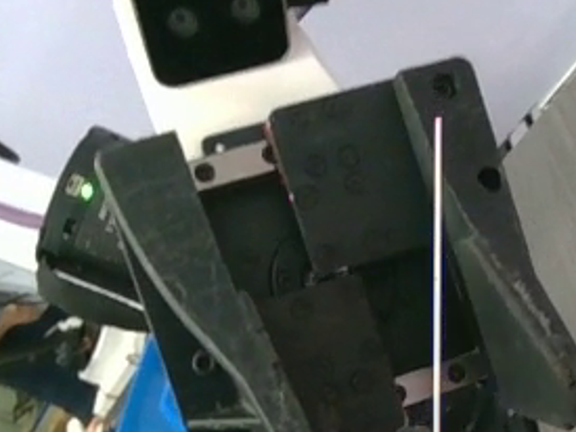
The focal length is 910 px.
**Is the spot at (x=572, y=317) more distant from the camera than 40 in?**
nope

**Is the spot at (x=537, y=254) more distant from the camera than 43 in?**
nope

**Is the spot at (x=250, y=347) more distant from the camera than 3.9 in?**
yep

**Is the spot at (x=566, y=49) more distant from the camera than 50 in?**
nope

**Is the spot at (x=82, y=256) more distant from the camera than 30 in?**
nope

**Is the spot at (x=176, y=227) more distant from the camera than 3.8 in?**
yep

